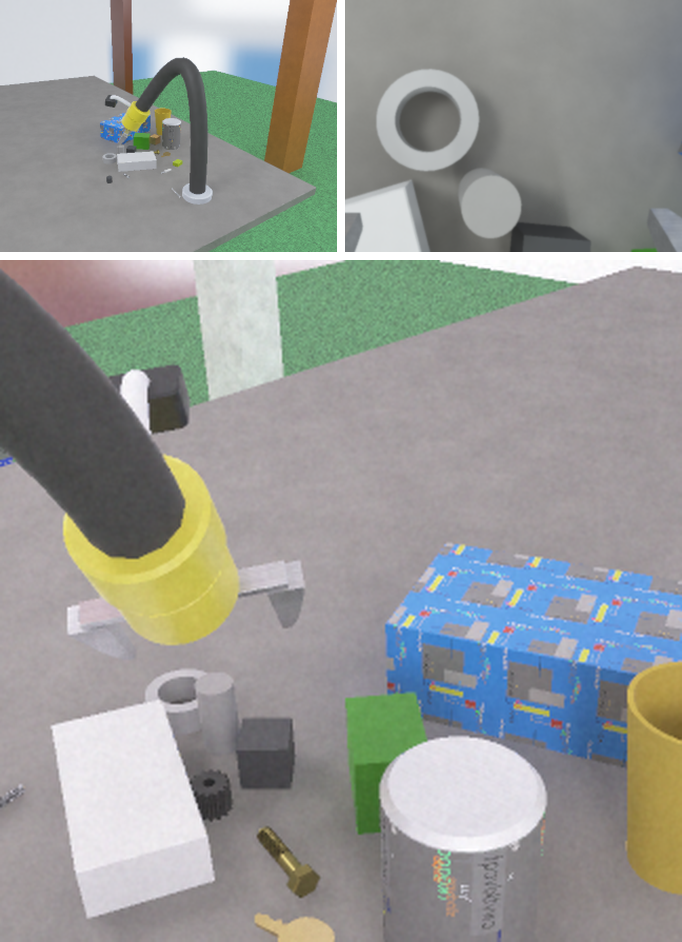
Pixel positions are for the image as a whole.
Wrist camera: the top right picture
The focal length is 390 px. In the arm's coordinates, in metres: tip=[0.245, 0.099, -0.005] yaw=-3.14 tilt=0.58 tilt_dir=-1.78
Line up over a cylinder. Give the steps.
Cylinder: at (488, 202)
Going straight down, the gripper lands at: (492, 202)
Gap right in the picture ≈ -0.001 m
Gap up in the picture ≈ 0.000 m
Picture right, in the arm's axes = (cos(yaw), sin(yaw)) = (cos(-3.14), sin(-3.14)) = (-1.000, -0.002)
Picture up, in the arm's axes = (-sin(yaw), cos(yaw)) = (0.002, -1.000)
Move = gap right × picture right + gap up × picture up = -0.001 × (-1.000, -0.002) + 0.000 × (0.002, -1.000) = (0.001, 0.000) m
Target = tip + move = (0.245, 0.099) + (0.001, 0.000) = (0.246, 0.099) m
Length of the move = √(0.001² + 0.000²) = 0.001 m
Lined up already (within 0.02 m)? 0.001 < 0.02, so yes
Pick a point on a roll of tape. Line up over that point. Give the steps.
Roll of tape: at (396, 105)
Going straight down, the gripper lands at: (492, 202)
Gap right in the picture ≈ -0.043 m
Gap up in the picture ≈ 0.042 m
Picture right, in the arm's axes = (cos(yaw), sin(yaw)) = (cos(-3.14), sin(-3.14)) = (-1.000, -0.002)
Picture up, in the arm's axes = (-sin(yaw), cos(yaw)) = (0.002, -1.000)
Move = gap right × picture right + gap up × picture up = -0.043 × (-1.000, -0.002) + 0.042 × (0.002, -1.000) = (0.043, -0.042) m
Target = tip + move = (0.245, 0.099) + (0.043, -0.042) = (0.288, 0.057) m
Length of the move = √(0.043² + (-0.042)²) = 0.060 m
Lined up already (within 0.02 m)? 0.060 ≥ 0.02, so no
